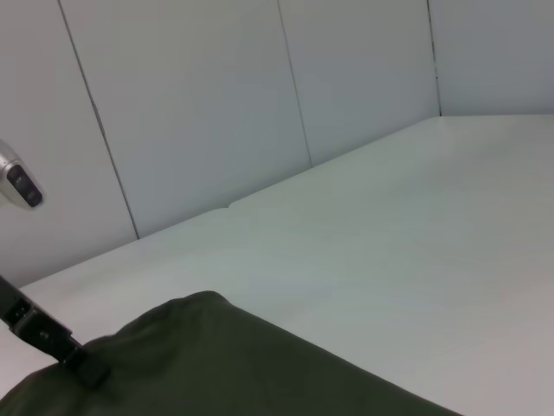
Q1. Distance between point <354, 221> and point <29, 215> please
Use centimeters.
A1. 49.1

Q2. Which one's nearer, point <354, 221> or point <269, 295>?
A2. point <269, 295>

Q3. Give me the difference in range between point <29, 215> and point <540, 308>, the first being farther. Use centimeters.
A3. 36.3

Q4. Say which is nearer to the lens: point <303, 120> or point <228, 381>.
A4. point <228, 381>

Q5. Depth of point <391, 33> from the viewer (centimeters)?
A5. 115.8

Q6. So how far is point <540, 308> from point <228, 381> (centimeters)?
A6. 26.8

